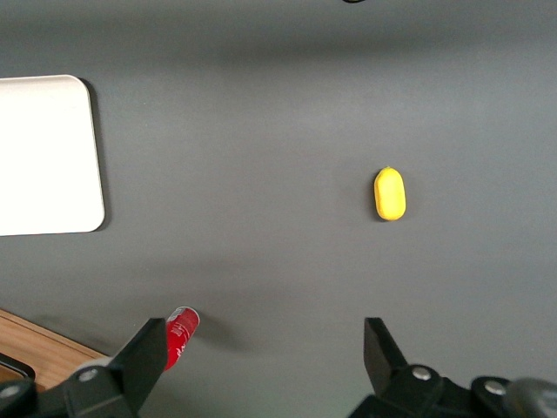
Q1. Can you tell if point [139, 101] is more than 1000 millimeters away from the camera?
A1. no

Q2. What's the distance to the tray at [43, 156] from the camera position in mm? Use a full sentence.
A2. The tray at [43, 156] is at a depth of 576 millimeters.

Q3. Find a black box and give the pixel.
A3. This photo doesn't show any black box.

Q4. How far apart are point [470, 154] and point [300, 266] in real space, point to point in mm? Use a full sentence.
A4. Between point [470, 154] and point [300, 266], the distance is 349 millimeters.

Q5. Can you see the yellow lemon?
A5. yes

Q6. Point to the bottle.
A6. [179, 335]

